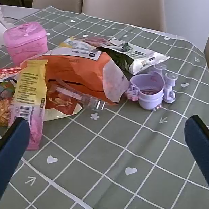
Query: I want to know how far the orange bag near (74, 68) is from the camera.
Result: roughly 0.266 meters
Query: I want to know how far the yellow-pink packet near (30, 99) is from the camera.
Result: roughly 0.272 meters
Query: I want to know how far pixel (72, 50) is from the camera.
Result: roughly 0.263 meters
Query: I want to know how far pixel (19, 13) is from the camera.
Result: roughly 0.677 meters
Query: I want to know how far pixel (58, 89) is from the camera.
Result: roughly 0.307 meters
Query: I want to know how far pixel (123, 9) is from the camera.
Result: roughly 1.001 meters
